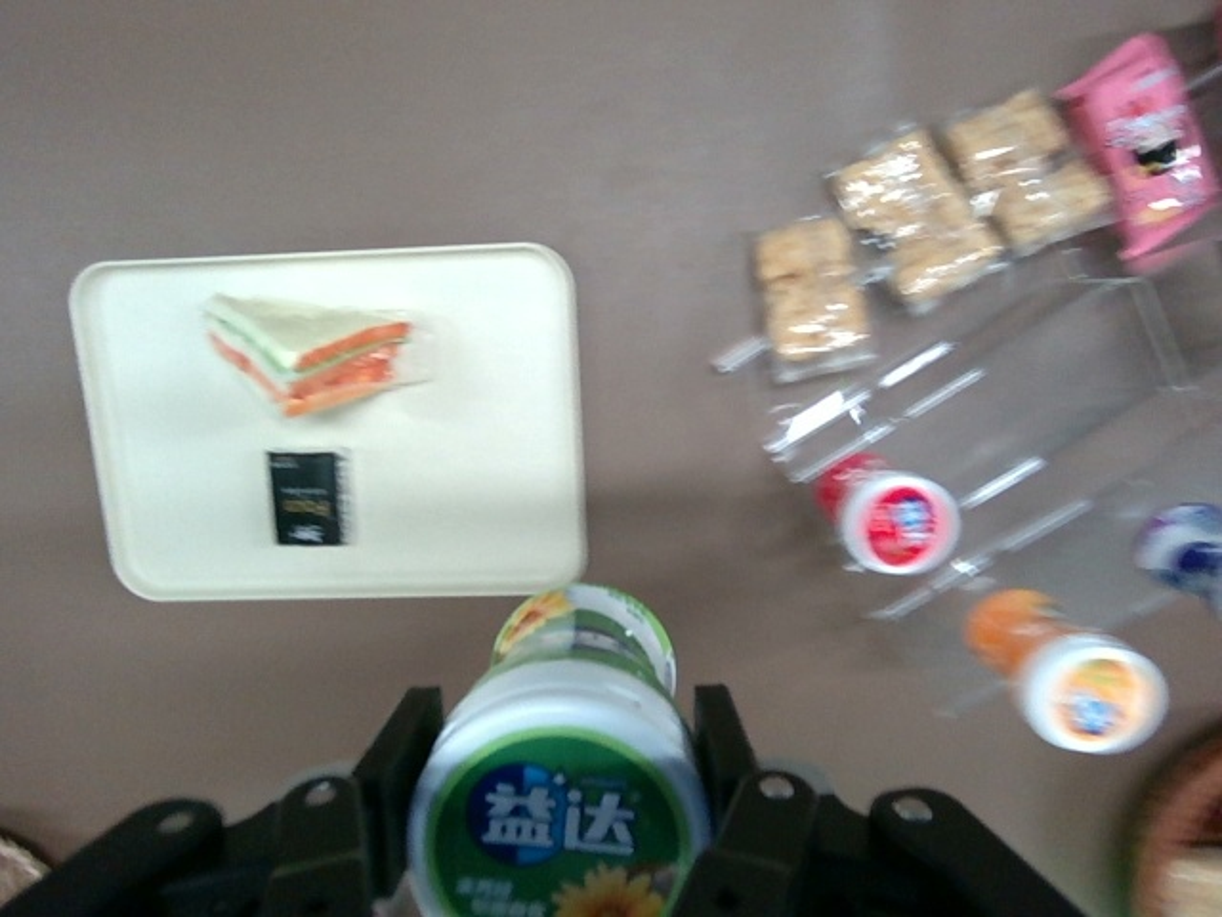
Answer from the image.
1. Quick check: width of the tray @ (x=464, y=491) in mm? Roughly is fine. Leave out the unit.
268
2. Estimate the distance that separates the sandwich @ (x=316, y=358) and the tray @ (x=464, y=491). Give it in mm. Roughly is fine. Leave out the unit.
156
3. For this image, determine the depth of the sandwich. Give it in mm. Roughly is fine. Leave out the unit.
473
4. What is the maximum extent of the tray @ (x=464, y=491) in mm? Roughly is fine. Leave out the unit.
390
